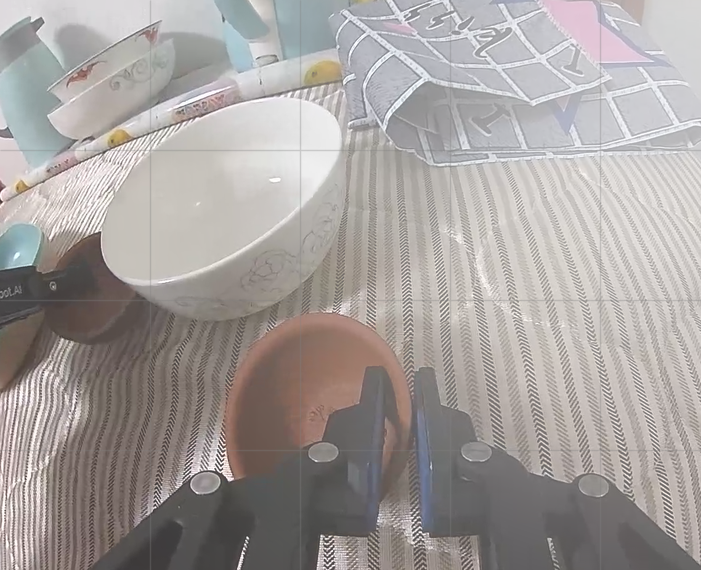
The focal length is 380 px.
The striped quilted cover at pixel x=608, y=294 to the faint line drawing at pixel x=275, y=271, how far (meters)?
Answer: My estimate is 0.145 metres.
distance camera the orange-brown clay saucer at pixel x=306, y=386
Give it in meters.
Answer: The depth is 0.129 metres.
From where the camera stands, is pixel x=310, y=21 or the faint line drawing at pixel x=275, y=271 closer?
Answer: It's the faint line drawing at pixel x=275, y=271.
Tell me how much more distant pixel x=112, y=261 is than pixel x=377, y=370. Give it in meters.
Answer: About 0.025 metres further away.
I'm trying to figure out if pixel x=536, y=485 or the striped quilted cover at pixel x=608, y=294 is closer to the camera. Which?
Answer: Pixel x=536, y=485 is closer to the camera.
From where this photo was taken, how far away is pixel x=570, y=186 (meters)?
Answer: 0.187 metres or so.
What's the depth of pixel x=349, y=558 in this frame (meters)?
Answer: Around 0.109 metres.
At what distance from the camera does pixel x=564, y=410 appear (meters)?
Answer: 0.122 metres from the camera.
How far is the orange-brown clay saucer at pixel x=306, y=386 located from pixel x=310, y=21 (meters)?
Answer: Straight line: 0.340 metres.
